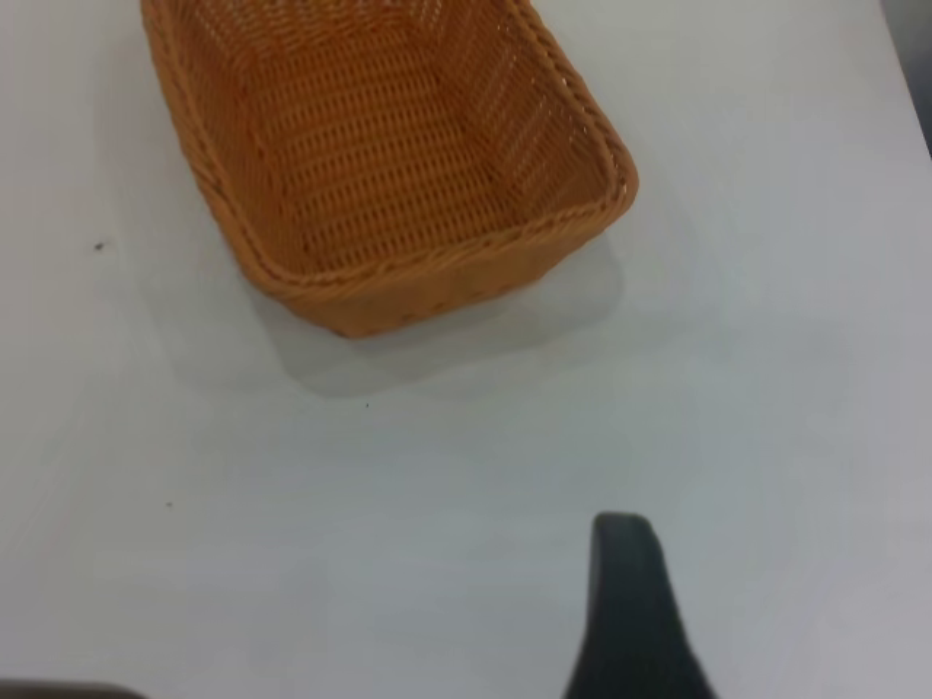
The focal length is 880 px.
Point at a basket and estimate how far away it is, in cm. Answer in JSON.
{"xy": [399, 159], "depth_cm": 54.2}
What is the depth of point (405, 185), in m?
0.53
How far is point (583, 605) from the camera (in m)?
0.41
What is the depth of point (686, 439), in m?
0.46
